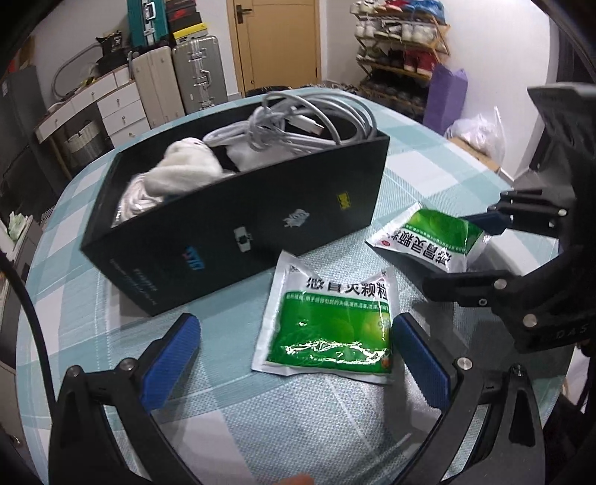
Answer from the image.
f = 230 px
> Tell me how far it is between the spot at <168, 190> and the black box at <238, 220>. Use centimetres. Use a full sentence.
The vector from the spot at <168, 190> to the black box at <238, 220> has a length of 3.8cm.
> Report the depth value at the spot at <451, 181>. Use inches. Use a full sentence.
The spot at <451, 181> lies at roughly 8.5in from the camera.
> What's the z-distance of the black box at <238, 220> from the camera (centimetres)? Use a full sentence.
The black box at <238, 220> is at a depth of 11.0cm.
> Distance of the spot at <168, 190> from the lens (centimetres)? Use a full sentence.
The spot at <168, 190> sits 9.3cm from the camera.
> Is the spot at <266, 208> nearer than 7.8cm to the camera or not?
No
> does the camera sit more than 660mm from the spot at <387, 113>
No
